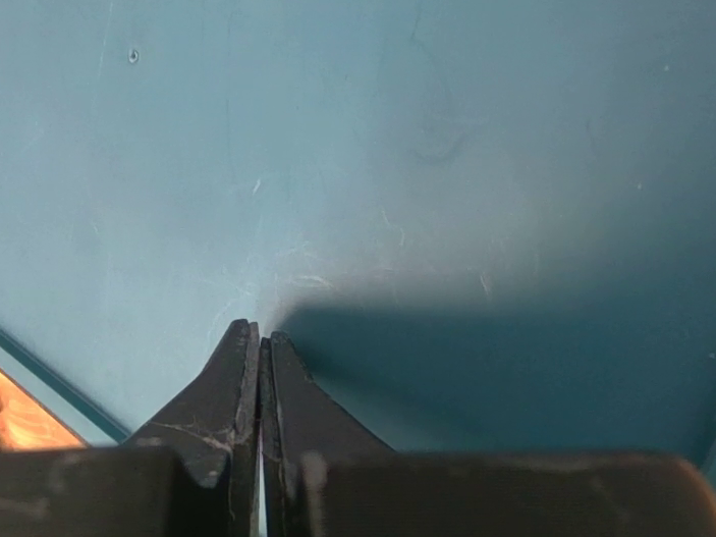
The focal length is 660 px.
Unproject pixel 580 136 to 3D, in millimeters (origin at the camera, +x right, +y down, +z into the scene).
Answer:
(36, -22, 112)

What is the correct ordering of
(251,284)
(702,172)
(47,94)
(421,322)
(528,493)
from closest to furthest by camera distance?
(528,493) → (702,172) → (421,322) → (251,284) → (47,94)

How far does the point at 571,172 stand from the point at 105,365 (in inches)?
5.24

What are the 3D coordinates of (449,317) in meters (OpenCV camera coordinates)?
(0.017, 0.009, 0.126)

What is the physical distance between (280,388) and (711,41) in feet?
0.267

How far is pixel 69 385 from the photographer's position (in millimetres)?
189

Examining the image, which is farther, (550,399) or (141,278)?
(141,278)

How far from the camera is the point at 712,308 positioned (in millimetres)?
105

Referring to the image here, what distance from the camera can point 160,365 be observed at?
6.61 inches

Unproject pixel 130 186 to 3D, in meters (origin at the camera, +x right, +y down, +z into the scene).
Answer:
(-0.060, -0.021, 0.167)

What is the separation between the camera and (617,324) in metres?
0.112

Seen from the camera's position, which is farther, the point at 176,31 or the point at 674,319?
the point at 176,31

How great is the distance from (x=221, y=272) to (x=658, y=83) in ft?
0.316

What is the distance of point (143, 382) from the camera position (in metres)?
0.172

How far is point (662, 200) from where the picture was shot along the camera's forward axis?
10.7cm

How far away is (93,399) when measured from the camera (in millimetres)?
184

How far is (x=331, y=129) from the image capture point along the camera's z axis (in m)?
0.135

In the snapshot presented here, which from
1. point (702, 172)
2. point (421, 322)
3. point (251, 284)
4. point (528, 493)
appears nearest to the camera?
point (528, 493)

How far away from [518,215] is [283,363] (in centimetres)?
4.8

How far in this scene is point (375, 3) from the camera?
0.127m

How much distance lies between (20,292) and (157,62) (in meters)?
0.092

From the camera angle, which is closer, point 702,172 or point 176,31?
point 702,172

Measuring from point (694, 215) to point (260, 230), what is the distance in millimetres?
84
